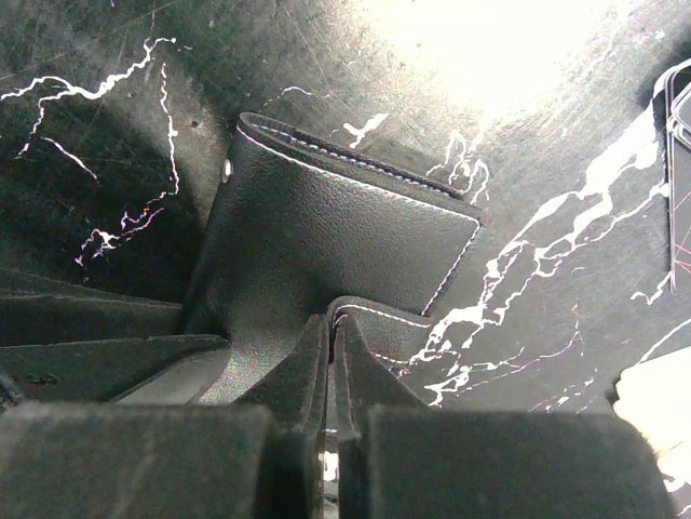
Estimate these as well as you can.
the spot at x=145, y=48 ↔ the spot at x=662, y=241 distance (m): 0.180
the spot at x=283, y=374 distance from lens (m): 0.094
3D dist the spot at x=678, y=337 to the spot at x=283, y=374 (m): 0.184
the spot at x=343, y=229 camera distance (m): 0.141
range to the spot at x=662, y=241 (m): 0.169
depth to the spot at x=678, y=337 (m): 0.196
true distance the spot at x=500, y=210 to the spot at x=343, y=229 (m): 0.054
